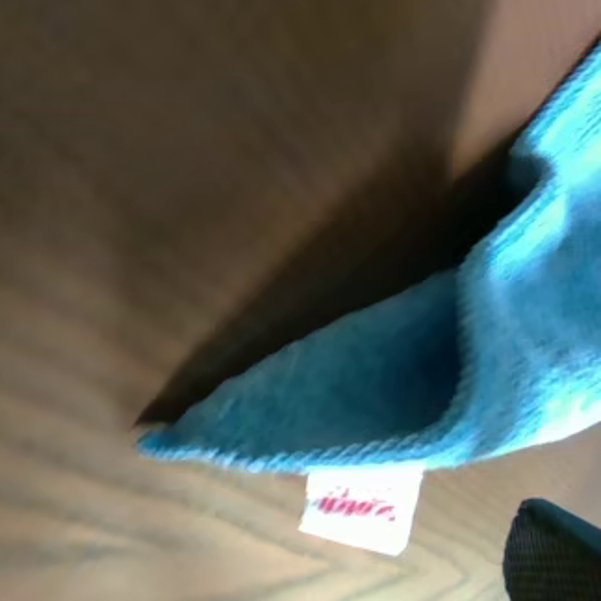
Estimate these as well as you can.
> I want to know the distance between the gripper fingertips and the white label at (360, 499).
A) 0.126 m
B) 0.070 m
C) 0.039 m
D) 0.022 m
C
